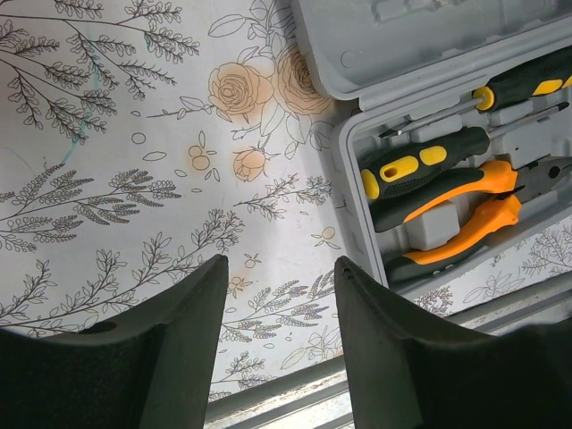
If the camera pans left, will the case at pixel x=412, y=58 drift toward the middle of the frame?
No
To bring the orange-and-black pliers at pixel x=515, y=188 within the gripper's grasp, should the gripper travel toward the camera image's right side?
Yes
